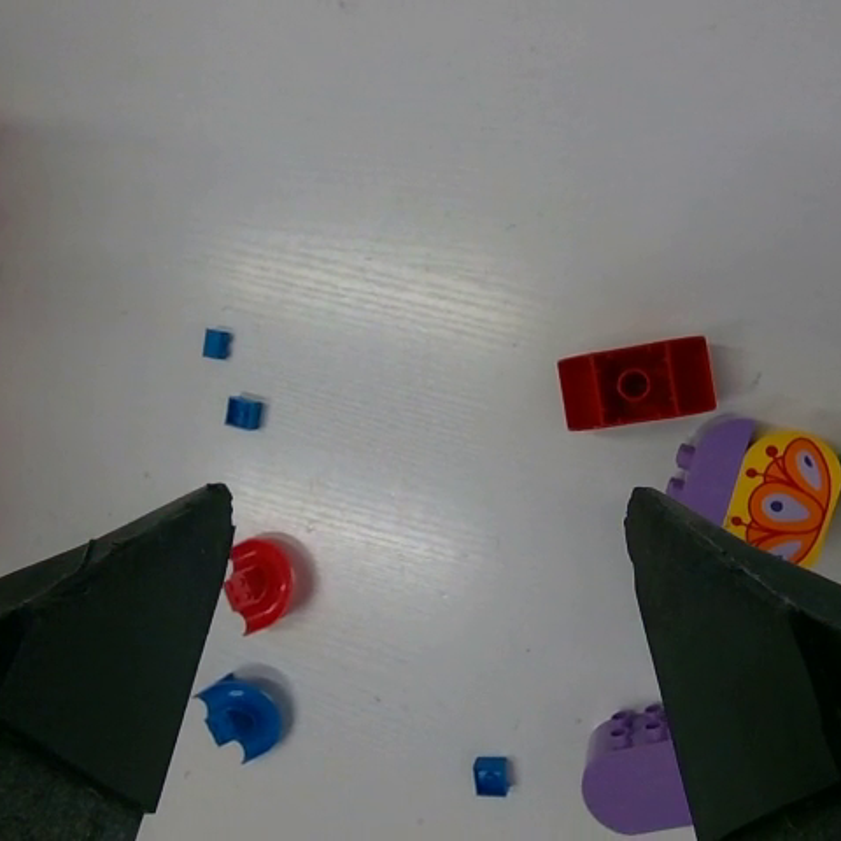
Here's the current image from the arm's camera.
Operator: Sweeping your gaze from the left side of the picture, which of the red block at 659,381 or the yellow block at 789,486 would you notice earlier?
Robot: The red block.
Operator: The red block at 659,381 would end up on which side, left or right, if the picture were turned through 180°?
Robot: Left.
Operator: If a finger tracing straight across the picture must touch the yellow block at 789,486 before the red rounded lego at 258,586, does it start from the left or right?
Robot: Right.
